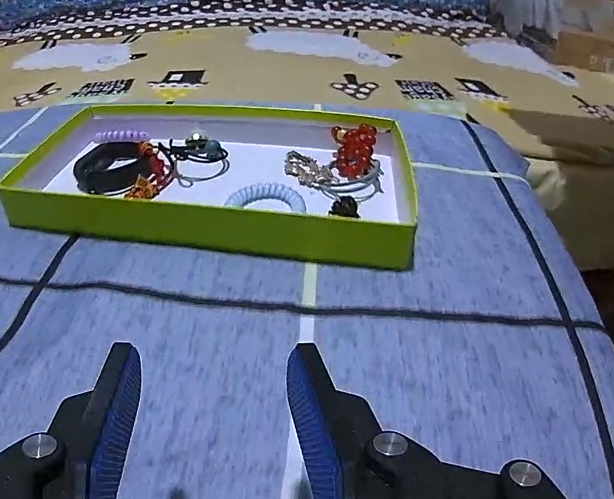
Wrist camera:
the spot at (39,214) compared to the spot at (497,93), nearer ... The spot at (39,214)
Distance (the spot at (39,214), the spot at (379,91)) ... 23.1 inches
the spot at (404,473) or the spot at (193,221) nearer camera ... The spot at (404,473)
